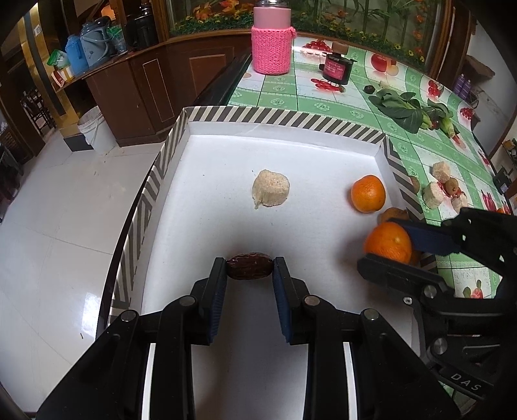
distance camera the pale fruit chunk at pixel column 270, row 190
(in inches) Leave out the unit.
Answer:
5.8
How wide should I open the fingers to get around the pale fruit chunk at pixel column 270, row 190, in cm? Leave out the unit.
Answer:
3.0
